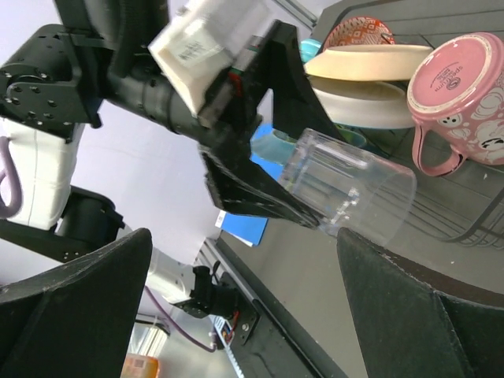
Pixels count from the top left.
The z-distance from the camera to the mug at (460, 90) is 263 mm.
The left/right gap between the gripper fingers and the mug at (460, 90) measures 184 mm to the right.
